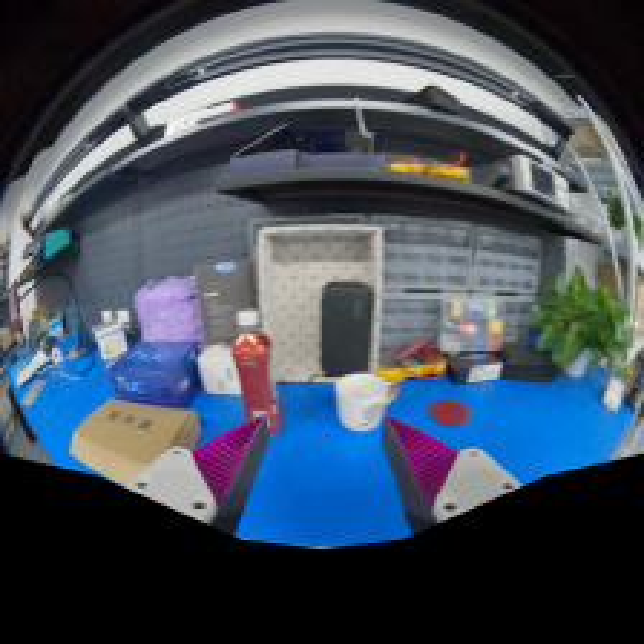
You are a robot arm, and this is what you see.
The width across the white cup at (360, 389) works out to 3.2 in.
